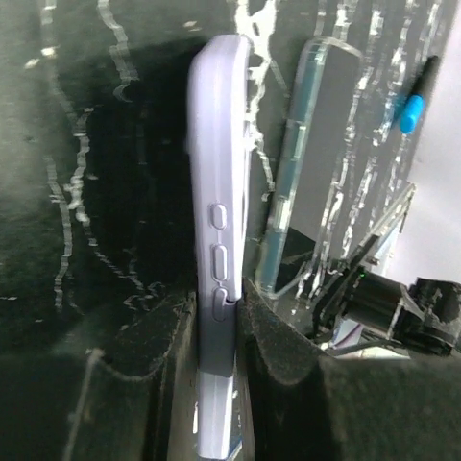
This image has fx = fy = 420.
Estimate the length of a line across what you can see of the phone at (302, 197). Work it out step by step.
Actual size ≈ 15.2 cm
Edges: (284, 292), (335, 39)
Size in the image = √((335 − 284)² + (292 − 39)²) = 258 px
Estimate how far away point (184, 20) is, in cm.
13.3
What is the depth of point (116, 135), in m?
0.125
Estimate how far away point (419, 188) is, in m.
0.681
